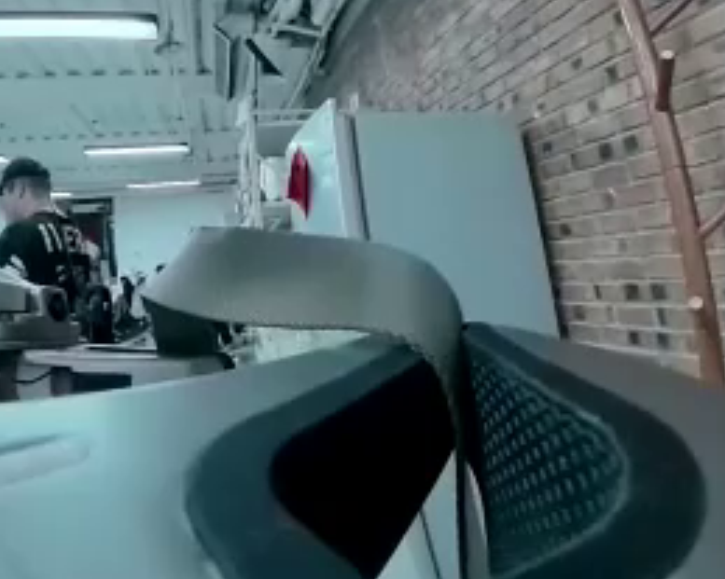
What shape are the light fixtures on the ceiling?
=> Long and rectangular
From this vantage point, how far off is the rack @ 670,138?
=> 408 millimeters
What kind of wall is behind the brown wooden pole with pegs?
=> A brick wall
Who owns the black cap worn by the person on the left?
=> I can't tell who owns it from a photo.
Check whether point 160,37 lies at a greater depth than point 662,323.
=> Yes
